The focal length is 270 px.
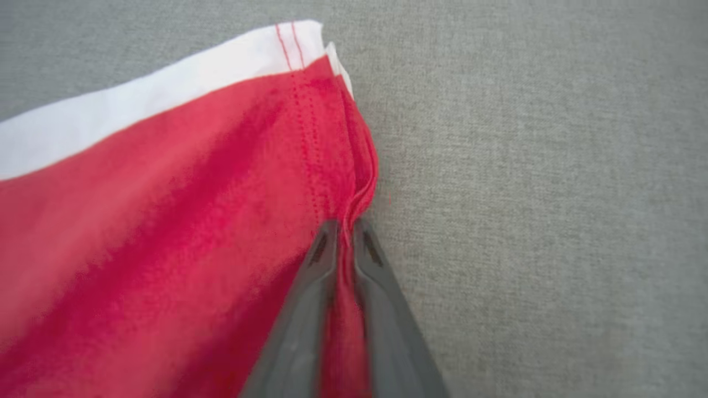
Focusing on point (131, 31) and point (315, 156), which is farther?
point (131, 31)

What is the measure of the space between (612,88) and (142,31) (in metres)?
0.216

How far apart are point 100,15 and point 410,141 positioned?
0.172 m

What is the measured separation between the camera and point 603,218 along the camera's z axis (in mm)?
97

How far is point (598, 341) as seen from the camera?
89mm

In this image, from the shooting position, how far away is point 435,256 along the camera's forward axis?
9.5 centimetres

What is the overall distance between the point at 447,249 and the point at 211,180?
8.9 cm

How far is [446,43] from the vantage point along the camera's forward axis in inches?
4.61

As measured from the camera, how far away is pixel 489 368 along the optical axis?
8.8 centimetres

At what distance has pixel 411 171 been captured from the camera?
10.2cm

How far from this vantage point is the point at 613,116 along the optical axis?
0.348 feet

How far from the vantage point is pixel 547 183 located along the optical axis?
10.0 cm

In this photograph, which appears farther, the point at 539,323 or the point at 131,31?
the point at 131,31

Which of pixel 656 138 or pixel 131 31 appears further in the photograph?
pixel 131 31

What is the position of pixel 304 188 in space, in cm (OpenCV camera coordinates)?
(-1.9, -1.2, 10.1)

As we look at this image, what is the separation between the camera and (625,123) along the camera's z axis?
105 mm

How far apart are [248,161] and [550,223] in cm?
11.4

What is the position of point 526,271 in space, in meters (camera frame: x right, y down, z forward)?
(0.060, 0.018, 0.093)

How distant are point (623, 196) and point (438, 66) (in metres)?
0.088

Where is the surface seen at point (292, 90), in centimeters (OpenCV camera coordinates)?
(-2.5, -5.1, 10.7)

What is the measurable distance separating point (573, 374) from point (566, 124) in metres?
0.093
